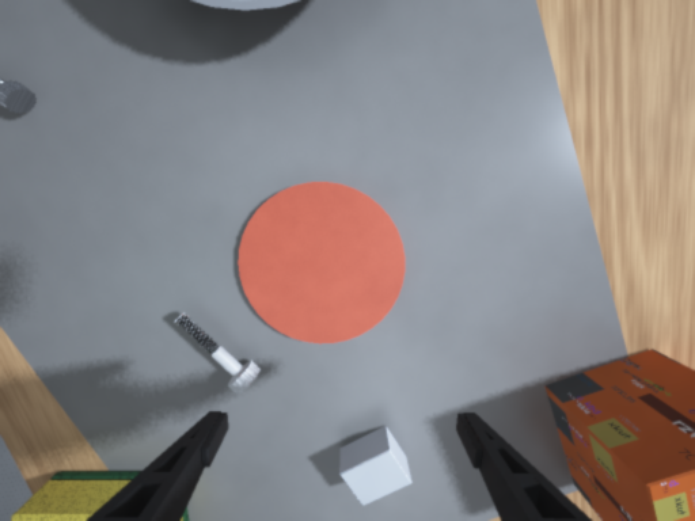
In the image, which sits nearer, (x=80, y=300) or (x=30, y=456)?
(x=80, y=300)

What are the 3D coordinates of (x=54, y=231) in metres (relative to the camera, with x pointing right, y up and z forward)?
(-0.171, 0.017, 0.176)

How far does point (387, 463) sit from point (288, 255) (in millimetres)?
143

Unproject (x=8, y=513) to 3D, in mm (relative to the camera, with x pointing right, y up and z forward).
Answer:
(-1430, -1069, 1269)

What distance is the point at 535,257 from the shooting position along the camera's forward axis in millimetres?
180

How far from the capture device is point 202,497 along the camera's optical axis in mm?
219

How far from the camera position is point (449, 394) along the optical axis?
0.200m

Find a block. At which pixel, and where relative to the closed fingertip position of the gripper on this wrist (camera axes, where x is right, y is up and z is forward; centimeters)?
[373,466], offset (1.8, -7.0, 7.7)

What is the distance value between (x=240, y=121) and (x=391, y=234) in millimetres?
103

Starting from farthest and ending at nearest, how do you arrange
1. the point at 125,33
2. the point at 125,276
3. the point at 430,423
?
the point at 430,423 → the point at 125,276 → the point at 125,33

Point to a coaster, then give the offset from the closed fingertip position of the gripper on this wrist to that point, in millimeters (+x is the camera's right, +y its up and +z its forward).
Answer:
(322, 262), offset (-13, 58, 65)

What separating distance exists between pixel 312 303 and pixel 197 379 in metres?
0.095

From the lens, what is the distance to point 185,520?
21.7 centimetres

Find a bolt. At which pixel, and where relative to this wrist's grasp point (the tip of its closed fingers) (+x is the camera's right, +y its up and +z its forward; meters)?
[221, 356], offset (-0.073, 0.002, 0.069)

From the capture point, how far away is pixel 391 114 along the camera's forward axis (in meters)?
0.162

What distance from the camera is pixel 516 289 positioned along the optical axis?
184 mm

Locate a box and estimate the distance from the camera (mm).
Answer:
(630, 437), 150 mm

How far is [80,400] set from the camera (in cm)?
20.1

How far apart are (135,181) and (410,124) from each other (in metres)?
0.157

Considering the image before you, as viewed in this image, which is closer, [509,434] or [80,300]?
[80,300]

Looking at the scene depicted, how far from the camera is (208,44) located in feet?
0.507
